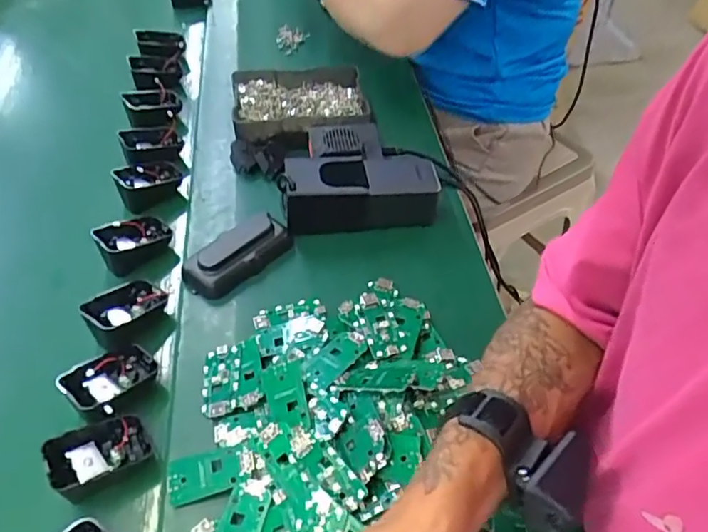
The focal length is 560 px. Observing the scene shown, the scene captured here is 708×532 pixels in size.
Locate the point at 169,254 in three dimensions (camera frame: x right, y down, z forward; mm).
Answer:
(-190, -12, 579)

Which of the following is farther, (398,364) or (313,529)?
(398,364)

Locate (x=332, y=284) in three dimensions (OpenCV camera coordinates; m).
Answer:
(-0.021, 0.018, 0.551)

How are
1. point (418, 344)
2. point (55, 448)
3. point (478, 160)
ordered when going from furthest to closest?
point (478, 160) → point (418, 344) → point (55, 448)

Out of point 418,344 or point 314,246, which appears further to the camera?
point 314,246

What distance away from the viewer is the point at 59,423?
58.2 centimetres

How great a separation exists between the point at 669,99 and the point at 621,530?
246 millimetres

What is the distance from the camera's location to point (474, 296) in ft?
1.826

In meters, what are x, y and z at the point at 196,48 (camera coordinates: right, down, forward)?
(-0.285, -0.393, 1.023)

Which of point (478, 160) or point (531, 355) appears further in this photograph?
point (478, 160)

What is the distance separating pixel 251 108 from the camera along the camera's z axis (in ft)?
2.266

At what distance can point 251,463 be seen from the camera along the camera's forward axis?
41.0cm

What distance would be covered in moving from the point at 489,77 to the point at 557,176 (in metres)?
0.309

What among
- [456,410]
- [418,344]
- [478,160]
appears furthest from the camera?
[478,160]

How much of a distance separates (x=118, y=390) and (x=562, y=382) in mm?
338

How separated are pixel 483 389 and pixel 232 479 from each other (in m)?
0.192

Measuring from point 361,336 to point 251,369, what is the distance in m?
0.095

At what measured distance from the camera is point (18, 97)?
3.350 ft

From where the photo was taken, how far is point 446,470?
1.004ft

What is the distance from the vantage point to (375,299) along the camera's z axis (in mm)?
503

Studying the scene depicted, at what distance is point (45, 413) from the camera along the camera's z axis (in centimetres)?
57.5

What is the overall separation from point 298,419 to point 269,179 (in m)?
0.311

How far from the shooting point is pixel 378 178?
562mm
